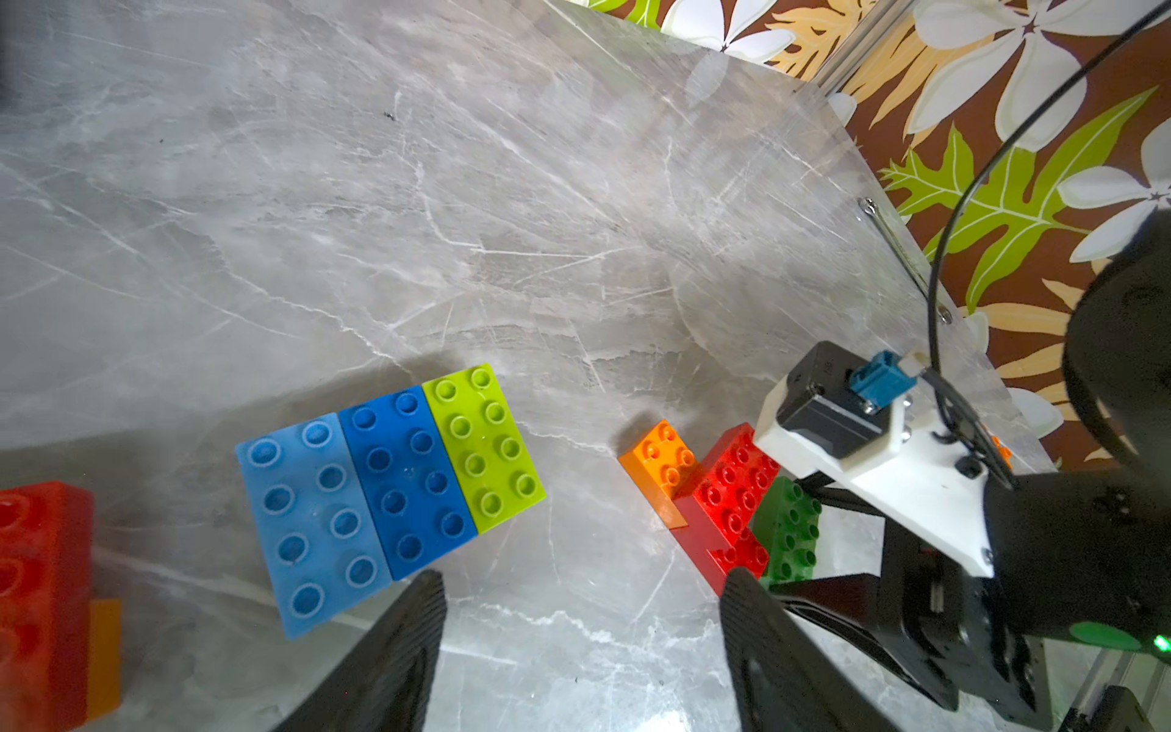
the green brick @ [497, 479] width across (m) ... 0.030
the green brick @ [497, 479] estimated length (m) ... 0.063
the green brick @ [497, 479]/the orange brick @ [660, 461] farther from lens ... orange brick
